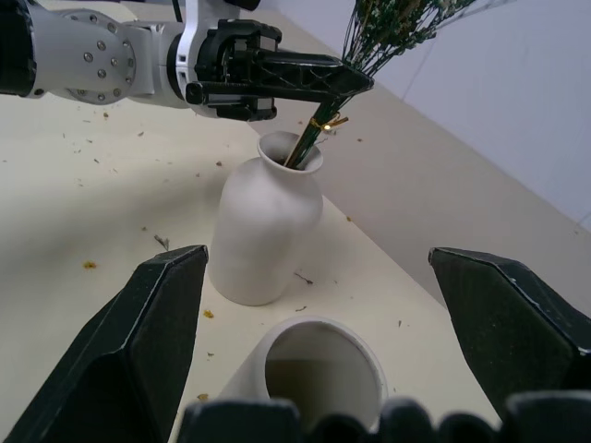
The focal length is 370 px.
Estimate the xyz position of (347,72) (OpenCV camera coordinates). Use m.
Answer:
(0.031, -0.084, 0.208)

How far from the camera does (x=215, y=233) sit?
294 millimetres

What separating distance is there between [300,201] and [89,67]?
15.9cm

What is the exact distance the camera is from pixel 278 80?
0.222 metres

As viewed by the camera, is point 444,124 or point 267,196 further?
point 444,124

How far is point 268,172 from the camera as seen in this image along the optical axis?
247 mm

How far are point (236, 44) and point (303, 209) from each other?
11.4 cm

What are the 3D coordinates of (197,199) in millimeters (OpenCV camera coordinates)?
(-100, -20, 384)

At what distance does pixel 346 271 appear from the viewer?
0.384m

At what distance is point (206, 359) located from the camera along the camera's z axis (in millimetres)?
272

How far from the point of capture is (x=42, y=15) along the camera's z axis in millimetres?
203

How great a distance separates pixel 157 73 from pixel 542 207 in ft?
2.127

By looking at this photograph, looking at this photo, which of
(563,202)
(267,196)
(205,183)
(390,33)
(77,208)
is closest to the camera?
(390,33)

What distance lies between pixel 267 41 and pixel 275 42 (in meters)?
0.014

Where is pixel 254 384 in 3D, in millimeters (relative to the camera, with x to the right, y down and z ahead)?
(-15, 65, 142)

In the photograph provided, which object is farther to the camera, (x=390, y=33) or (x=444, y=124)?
(x=444, y=124)

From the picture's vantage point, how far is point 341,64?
20.7cm

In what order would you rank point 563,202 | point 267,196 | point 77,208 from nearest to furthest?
point 267,196 → point 77,208 → point 563,202

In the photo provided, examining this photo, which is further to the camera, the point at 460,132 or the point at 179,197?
the point at 460,132

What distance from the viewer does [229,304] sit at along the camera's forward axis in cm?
31.0

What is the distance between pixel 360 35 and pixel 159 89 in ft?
0.492

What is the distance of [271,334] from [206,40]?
0.627 feet

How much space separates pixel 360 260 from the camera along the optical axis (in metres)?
0.402
